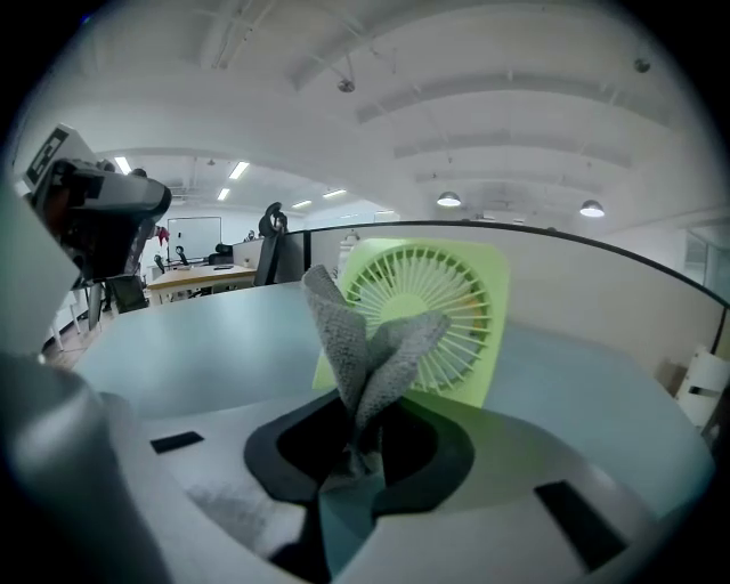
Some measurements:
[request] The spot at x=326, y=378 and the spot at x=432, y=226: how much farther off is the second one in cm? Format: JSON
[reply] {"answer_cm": 31.4}
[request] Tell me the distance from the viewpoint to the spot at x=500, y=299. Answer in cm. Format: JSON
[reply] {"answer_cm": 9.7}
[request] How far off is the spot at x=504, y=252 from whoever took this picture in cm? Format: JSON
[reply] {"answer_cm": 35.4}
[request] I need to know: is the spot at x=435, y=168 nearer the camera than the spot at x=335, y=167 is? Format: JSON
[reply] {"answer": false}
